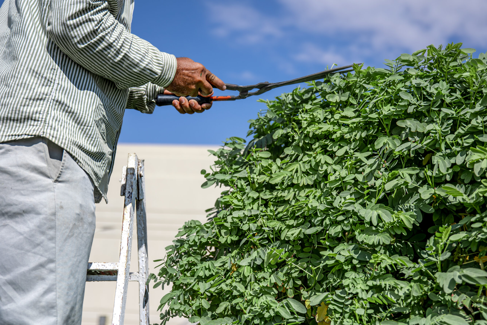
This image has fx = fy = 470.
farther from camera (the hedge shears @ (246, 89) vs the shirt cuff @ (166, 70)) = hedge shears
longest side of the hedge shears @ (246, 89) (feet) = 2.0
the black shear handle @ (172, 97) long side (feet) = 0.6
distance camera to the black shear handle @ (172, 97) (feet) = 4.9
